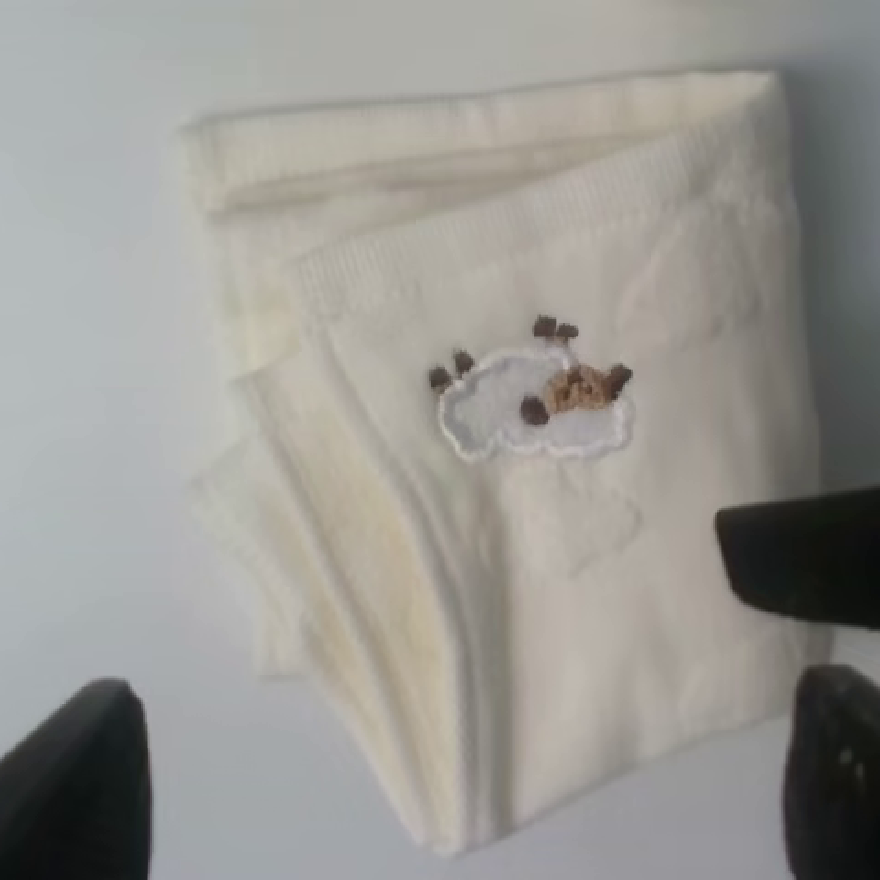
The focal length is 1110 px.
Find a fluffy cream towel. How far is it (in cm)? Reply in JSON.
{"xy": [512, 310], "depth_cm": 24.3}
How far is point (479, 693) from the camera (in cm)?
26.5
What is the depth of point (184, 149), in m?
0.245
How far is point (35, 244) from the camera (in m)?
0.250
